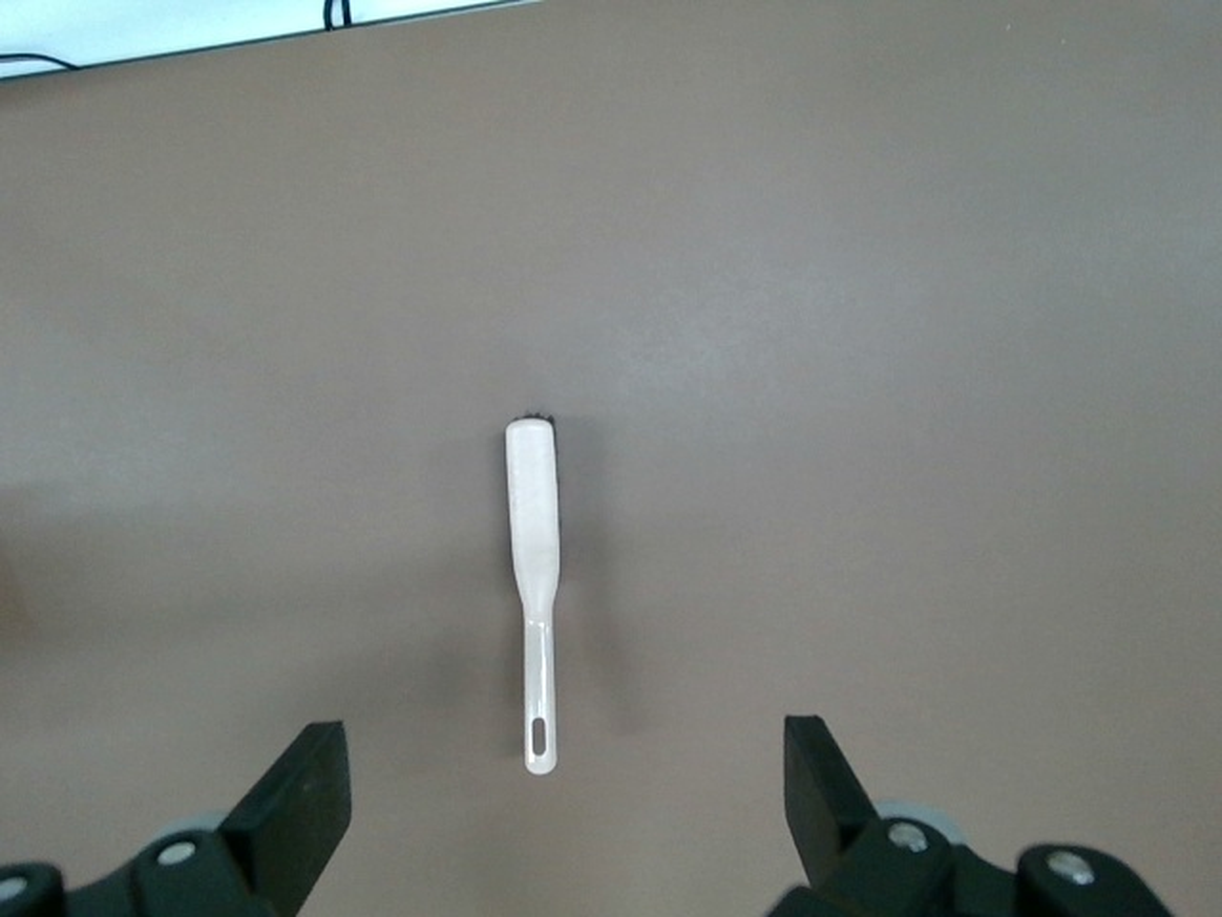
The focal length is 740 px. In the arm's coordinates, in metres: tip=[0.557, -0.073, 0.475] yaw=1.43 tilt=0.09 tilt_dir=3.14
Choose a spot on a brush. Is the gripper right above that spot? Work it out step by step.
Brush: at (535, 574)
Going straight down, the gripper lands at: (605, 515)
Gap right in the picture ≈ -0.053 m
Gap up in the picture ≈ -0.040 m
Picture right, in the arm's axes = (cos(yaw), sin(yaw)) = (cos(1.43), sin(1.43)) = (0.140, 0.990)
Picture up, in the arm's axes = (-sin(yaw), cos(yaw)) = (-0.990, 0.140)
Move = gap right * picture right + gap up * picture up = -0.053 * (0.140, 0.990) + (-0.040) * (-0.990, 0.140) = (0.032, -0.058) m
Target = tip + move = (0.557, -0.073) + (0.032, -0.058) = (0.589, -0.131) m
Distance to move = sqrt(0.032^2 + (-0.058)^2) = 0.066 m
Lined up (within 0.02 m)? 0.066 >= 0.02, so no
